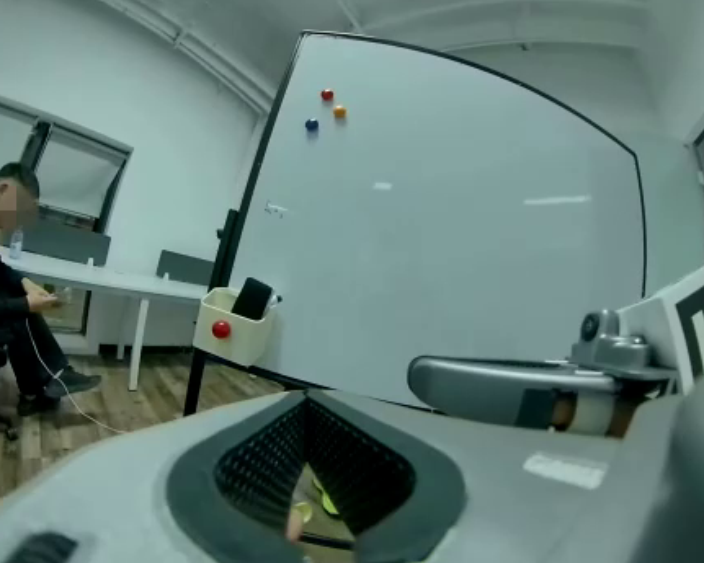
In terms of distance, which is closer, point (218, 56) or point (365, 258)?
point (365, 258)

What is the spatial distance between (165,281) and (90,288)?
2.480 feet

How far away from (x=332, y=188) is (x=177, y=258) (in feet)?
6.690

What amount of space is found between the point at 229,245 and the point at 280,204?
0.449 feet

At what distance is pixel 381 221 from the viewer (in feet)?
1.600

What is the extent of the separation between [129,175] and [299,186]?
77.75 inches

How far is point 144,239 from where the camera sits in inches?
63.17

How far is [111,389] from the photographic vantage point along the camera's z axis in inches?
42.81

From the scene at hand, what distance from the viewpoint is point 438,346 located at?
488 mm

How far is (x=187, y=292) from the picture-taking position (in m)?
1.578

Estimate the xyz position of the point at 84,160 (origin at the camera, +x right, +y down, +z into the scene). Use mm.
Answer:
(-2033, -976, 1093)

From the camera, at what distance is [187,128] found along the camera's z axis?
1671mm

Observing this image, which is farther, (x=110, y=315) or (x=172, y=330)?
(x=172, y=330)

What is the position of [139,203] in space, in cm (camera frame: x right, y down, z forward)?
(-171.8, -66.2, 150.0)

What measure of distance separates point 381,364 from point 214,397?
1729 millimetres

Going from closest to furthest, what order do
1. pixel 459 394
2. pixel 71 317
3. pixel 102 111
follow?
pixel 459 394 → pixel 102 111 → pixel 71 317

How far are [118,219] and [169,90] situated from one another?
1.228 metres

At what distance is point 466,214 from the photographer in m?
0.499

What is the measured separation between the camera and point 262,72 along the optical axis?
1862 millimetres

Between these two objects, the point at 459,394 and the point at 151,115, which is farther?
the point at 151,115

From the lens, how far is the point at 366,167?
49.1 cm

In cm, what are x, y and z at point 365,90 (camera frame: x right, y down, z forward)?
(5.0, -44.5, 49.9)

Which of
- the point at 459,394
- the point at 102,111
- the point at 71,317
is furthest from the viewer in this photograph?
the point at 71,317
